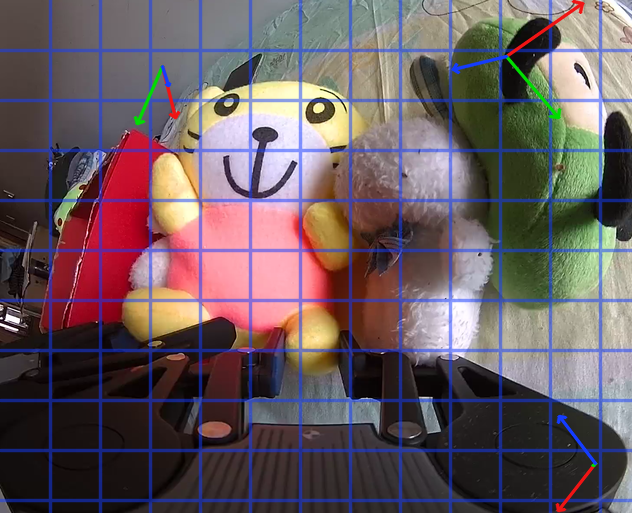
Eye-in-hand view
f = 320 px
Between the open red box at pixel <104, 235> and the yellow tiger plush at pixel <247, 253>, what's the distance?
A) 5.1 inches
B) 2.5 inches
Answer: A
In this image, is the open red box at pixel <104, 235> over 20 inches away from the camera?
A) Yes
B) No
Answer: B
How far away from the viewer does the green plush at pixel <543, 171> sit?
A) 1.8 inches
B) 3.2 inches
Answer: B
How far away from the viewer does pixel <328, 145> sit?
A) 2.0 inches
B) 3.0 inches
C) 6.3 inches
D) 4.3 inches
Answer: C
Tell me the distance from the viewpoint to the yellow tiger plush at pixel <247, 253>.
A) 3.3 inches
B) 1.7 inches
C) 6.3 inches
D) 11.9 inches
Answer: C
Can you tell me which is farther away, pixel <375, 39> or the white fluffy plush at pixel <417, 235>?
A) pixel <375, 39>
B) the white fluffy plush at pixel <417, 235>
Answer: A
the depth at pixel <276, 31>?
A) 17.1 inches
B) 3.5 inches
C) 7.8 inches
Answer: A
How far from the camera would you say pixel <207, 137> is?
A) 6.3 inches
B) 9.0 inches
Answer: A
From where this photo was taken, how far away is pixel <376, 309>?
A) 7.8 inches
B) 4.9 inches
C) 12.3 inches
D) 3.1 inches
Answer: B
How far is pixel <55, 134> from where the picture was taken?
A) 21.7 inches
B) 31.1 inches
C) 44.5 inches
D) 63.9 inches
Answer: B
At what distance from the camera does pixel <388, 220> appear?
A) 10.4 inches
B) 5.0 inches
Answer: B
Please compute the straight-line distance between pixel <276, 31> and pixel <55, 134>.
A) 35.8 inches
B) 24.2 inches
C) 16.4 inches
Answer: A
